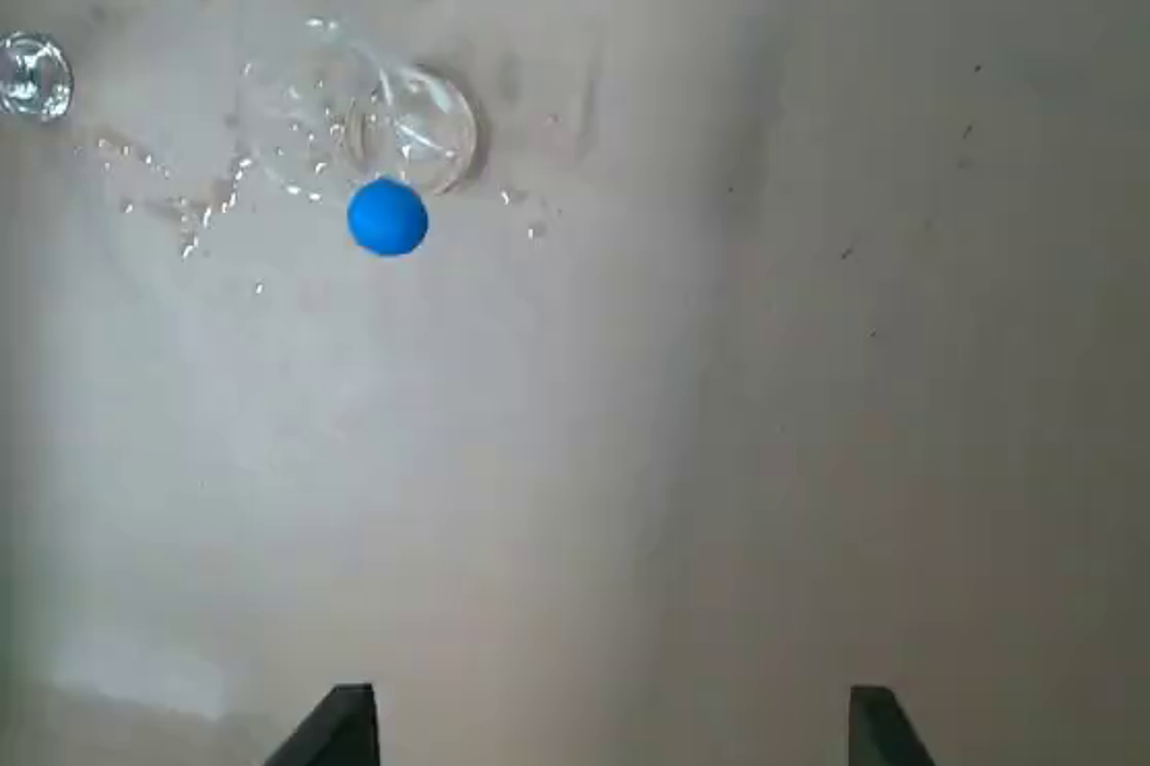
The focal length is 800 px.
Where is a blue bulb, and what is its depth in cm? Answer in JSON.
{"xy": [387, 213], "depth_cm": 34.6}
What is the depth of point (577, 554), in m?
0.593
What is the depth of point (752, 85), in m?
0.502
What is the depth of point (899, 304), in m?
0.516
